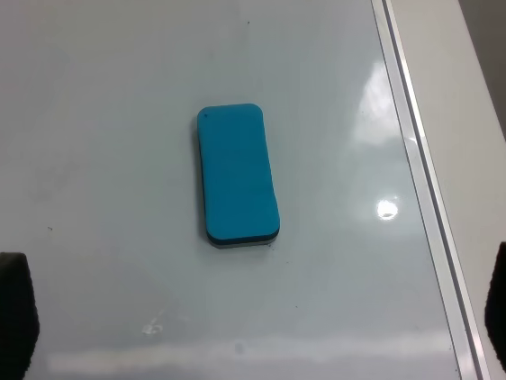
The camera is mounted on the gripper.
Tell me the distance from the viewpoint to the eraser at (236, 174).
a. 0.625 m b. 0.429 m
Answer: b
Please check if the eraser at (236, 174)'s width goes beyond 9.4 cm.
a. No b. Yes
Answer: a
